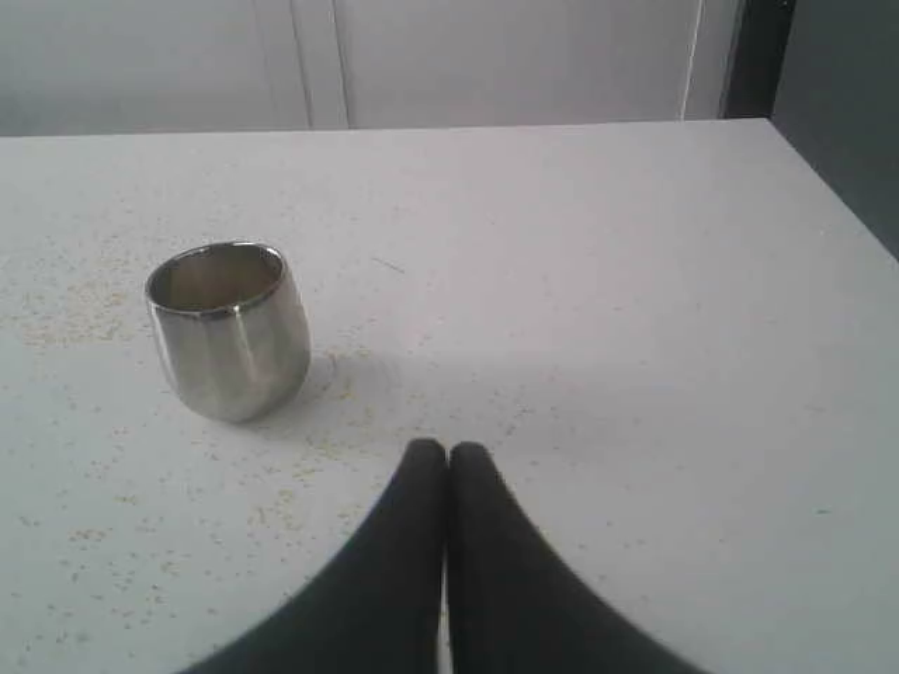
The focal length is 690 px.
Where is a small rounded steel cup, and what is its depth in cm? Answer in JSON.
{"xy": [232, 330], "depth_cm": 32.5}
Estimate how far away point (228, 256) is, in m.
0.373
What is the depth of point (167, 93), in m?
1.065
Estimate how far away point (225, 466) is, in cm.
33.9
